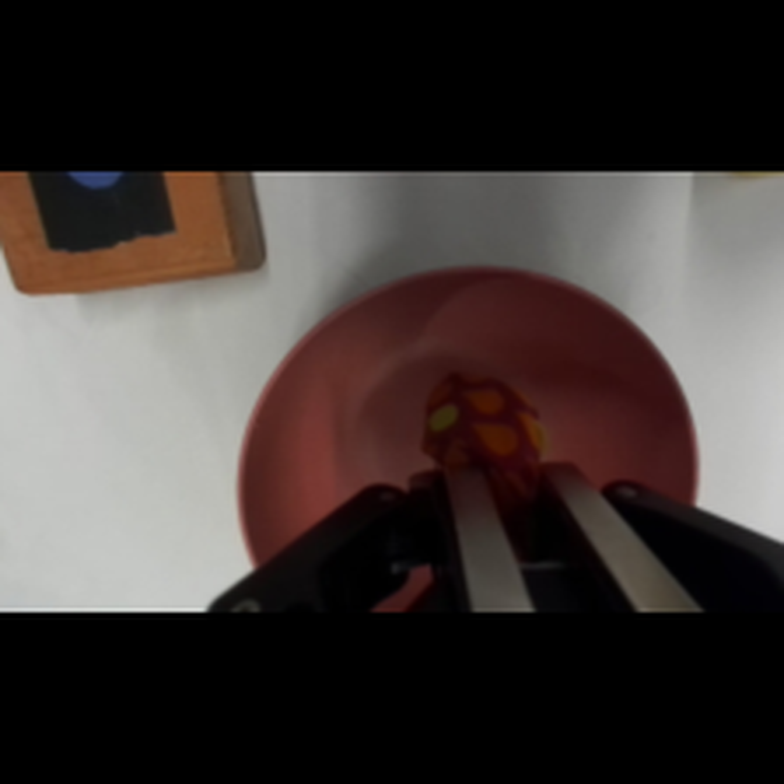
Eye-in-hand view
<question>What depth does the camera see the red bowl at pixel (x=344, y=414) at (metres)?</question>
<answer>0.207 metres</answer>
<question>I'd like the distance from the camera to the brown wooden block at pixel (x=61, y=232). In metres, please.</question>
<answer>0.158 metres</answer>
